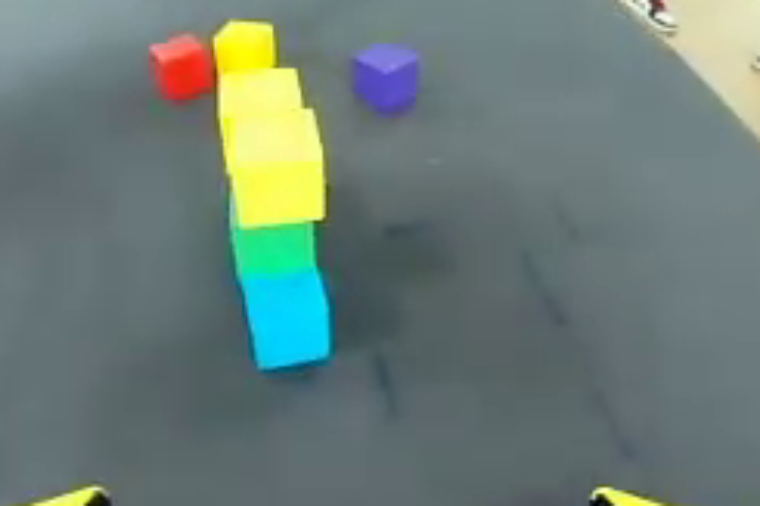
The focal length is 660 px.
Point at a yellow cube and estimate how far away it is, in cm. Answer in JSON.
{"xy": [274, 150], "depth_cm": 21.2}
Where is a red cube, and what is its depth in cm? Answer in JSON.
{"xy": [184, 66], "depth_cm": 38.7}
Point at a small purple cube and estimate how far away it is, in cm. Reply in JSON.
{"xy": [386, 72], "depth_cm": 36.9}
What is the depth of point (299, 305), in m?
0.245
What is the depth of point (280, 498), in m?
0.222
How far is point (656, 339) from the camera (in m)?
0.270
